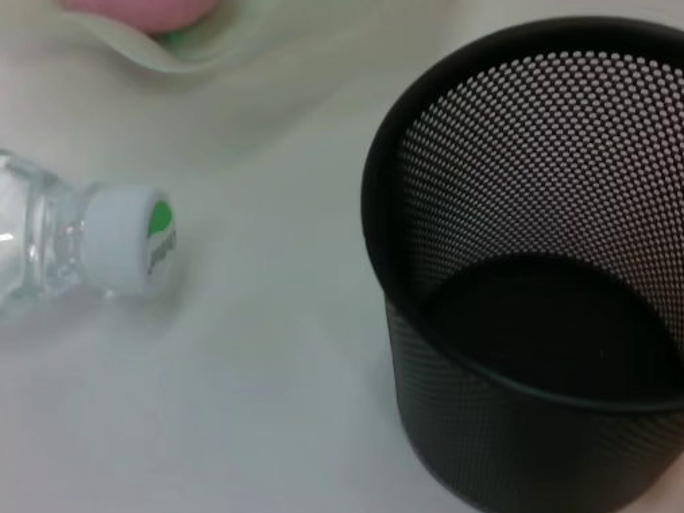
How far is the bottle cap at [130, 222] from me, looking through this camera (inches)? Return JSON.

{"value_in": 8.9}

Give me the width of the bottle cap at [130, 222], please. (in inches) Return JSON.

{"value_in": 1.1}

